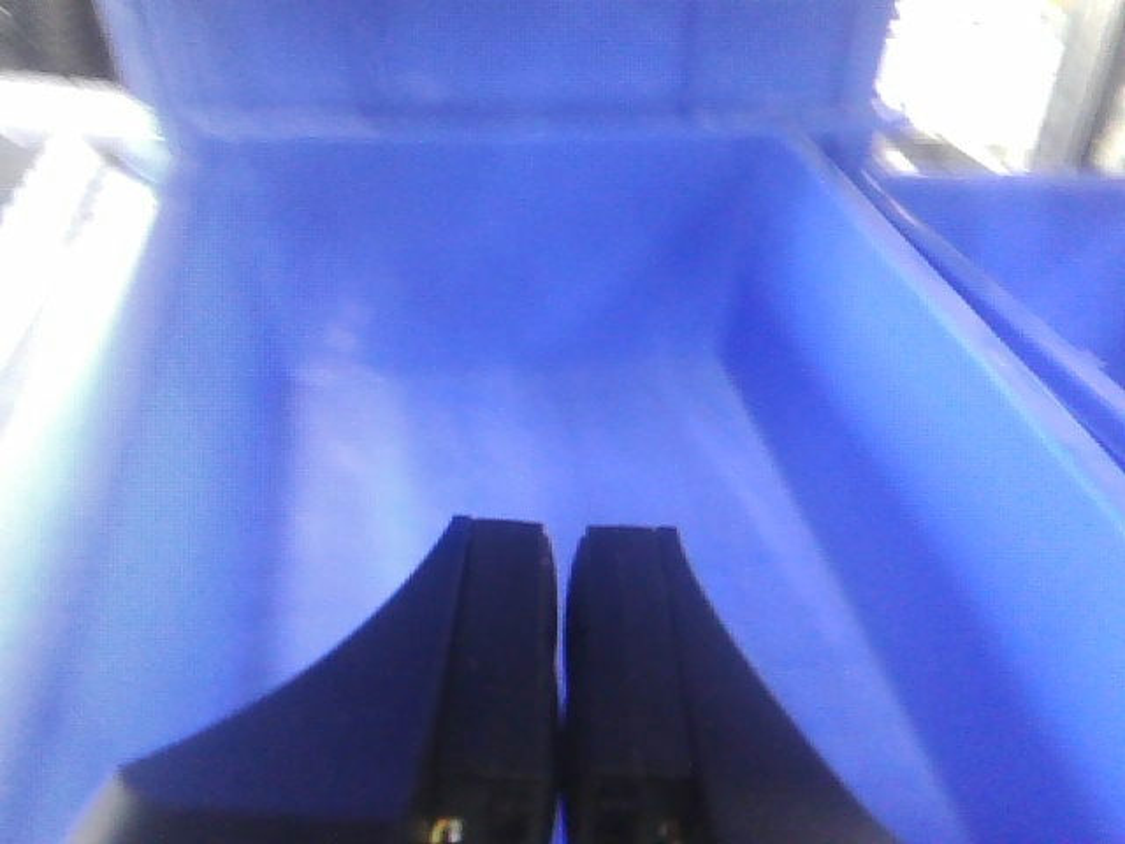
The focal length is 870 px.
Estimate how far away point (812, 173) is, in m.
0.472
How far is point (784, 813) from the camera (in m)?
0.066
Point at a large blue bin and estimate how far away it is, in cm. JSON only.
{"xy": [537, 262], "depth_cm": 53.8}
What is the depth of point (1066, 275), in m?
0.626
